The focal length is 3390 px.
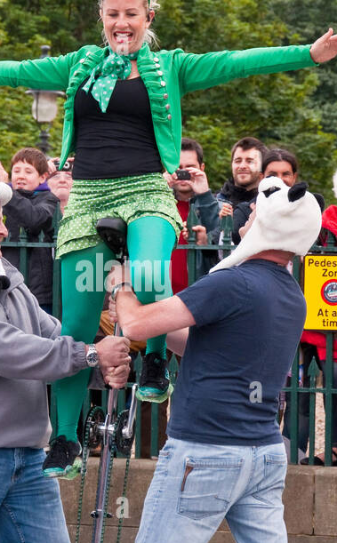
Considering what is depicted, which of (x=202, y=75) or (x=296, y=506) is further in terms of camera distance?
(x=296, y=506)

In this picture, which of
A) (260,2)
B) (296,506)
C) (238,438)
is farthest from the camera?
(260,2)

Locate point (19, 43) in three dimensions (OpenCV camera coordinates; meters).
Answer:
(-3.20, -4.88, 72.73)

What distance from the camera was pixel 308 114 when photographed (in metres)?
77.4

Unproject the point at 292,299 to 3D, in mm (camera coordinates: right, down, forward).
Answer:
(445, 99, 12225)

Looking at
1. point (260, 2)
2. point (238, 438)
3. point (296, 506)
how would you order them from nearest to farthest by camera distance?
point (238, 438) → point (296, 506) → point (260, 2)

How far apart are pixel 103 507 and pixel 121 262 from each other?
39.8 inches

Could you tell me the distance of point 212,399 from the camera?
12.0 metres

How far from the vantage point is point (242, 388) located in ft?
39.3

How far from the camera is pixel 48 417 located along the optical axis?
1329 cm

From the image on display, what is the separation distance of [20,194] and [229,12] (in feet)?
188

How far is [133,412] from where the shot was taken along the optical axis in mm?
13290

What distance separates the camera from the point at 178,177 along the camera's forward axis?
20.1 meters

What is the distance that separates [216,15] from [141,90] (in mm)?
64332

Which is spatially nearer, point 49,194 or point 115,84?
point 115,84

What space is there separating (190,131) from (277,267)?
59.0m

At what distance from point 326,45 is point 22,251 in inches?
264

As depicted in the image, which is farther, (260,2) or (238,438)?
(260,2)

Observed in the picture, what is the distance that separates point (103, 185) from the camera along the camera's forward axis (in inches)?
544

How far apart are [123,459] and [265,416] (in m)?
7.77

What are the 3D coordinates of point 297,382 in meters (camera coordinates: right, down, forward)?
(0.71, 0.61, 18.75)

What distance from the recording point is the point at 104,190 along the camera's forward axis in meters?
13.8

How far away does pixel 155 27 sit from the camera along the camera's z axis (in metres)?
78.7
